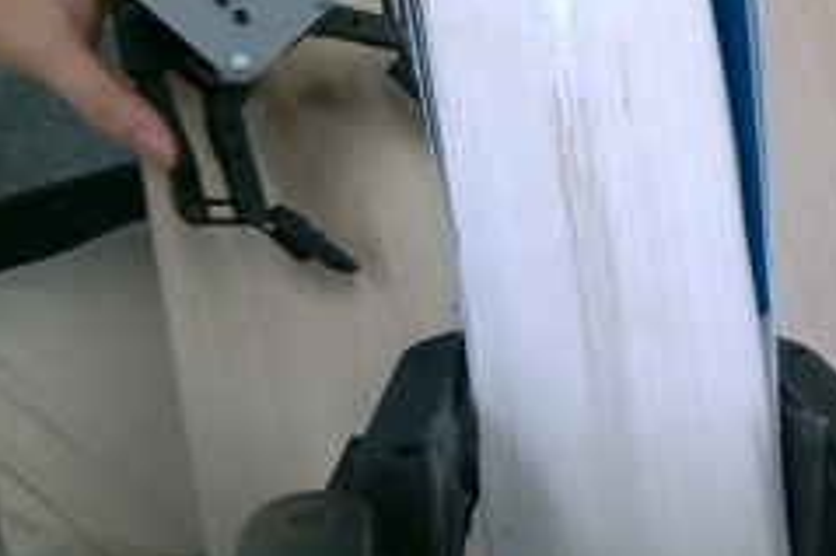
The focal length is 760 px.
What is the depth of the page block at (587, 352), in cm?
8.9
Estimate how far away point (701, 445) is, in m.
0.086
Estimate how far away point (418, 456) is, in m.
0.075
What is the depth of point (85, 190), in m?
0.516
